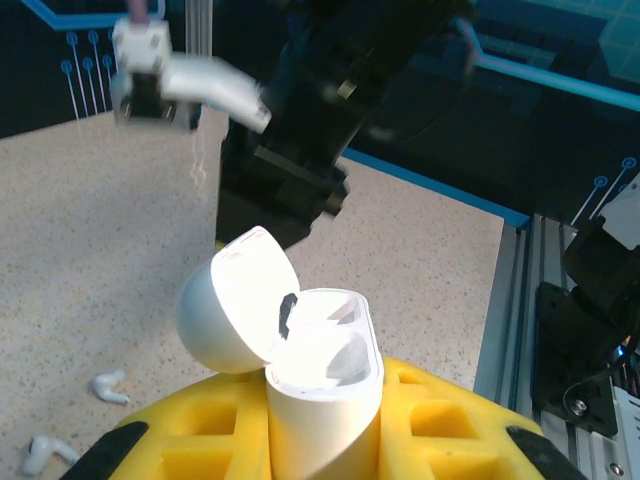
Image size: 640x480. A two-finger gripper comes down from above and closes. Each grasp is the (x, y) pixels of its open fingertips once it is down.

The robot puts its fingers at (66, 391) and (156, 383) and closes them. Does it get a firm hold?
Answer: Yes

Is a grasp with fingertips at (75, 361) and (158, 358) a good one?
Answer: No

